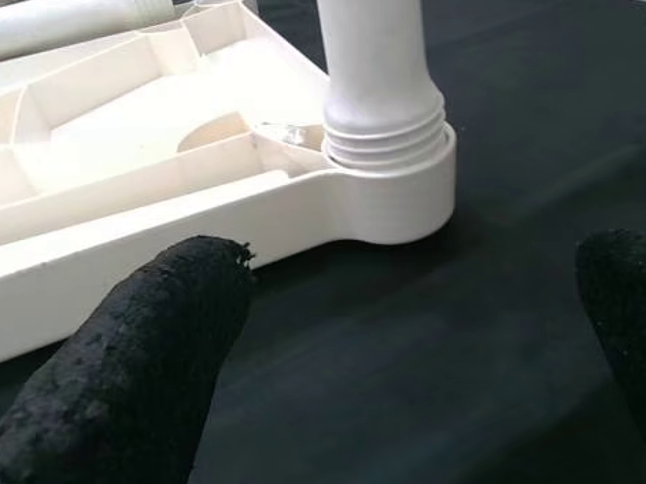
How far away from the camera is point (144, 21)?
41.9cm

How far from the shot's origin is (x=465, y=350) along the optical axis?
189 mm

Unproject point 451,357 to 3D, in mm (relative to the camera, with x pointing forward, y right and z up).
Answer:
(188, 43, -38)

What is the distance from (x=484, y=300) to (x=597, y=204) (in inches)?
3.02

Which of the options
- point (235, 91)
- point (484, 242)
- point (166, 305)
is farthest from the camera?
point (235, 91)

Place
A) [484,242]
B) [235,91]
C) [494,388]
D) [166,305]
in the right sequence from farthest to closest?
[235,91] → [484,242] → [494,388] → [166,305]

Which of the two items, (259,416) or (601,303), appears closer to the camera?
(601,303)

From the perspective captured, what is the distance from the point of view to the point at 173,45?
409mm

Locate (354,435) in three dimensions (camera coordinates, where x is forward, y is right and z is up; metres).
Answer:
(0.172, 0.010, -0.058)

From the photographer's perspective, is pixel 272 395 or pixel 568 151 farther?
pixel 568 151

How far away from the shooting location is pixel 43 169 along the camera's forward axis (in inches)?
11.40

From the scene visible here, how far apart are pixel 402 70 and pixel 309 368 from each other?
0.109 metres

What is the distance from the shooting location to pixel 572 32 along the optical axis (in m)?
0.397

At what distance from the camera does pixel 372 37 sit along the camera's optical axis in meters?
0.188

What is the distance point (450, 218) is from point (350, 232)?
0.159 feet

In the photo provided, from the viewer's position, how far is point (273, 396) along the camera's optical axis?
18.8cm

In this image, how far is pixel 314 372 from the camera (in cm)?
19.2

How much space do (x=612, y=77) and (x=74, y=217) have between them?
30.6cm

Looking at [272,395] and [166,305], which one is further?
[272,395]

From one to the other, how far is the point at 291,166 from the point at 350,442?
0.377 feet

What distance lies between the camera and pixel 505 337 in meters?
0.190

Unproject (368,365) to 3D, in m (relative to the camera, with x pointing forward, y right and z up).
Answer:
(0.191, 0.015, -0.041)

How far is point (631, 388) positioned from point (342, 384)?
11.3 cm
